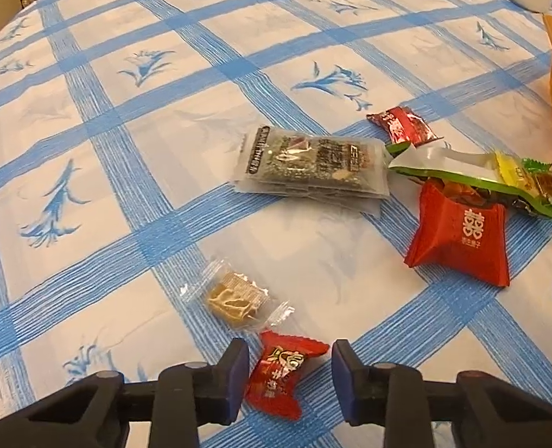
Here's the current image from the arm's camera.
**Question:** Can you tell how far the spot at pixel (x=6, y=51) is from the camera? In inches, please. Answer in a sentence.
**Answer:** The spot at pixel (x=6, y=51) is at a depth of 14.3 inches.

**Question:** the depth at the red wrapped candy seen at (x=281, y=376)? In inches, please. Answer in a sentence.
**Answer:** The red wrapped candy seen at (x=281, y=376) appears at a camera distance of 6.1 inches.

**Question:** What distance is the spot at pixel (x=339, y=256) from the camera at? In inches, please. Answer in a sentence.
**Answer:** The estimated depth of the spot at pixel (x=339, y=256) from the camera is 8.2 inches.

**Question:** nearer the camera? the spot at pixel (x=334, y=410) or the spot at pixel (x=526, y=46)
Answer in a sentence.
**Answer:** Of the spot at pixel (x=334, y=410) and the spot at pixel (x=526, y=46), the camera is closer to the spot at pixel (x=334, y=410).

**Question:** the depth at the spot at pixel (x=94, y=436)? In inches, please. Answer in a sentence.
**Answer:** The spot at pixel (x=94, y=436) appears at a camera distance of 2.5 inches.

**Question:** What distance separates the spot at pixel (x=134, y=390) from the camera? In inches, please. Answer in a sentence.
**Answer:** The z-distance from the camera to the spot at pixel (x=134, y=390) is 3.6 inches.

**Question:** From the camera, how far is the spot at pixel (x=461, y=97)? In inches, please. Answer in a sentence.
**Answer:** Looking through the camera, the spot at pixel (x=461, y=97) is about 11.7 inches away.

**Question:** Measure the straight-line distance from the spot at pixel (x=339, y=256) to the red wrapped candy seen at (x=281, y=376). In inches, please. Answer in a sentence.
**Answer:** As the crow flies, the spot at pixel (x=339, y=256) to the red wrapped candy seen at (x=281, y=376) is 3.0 inches.

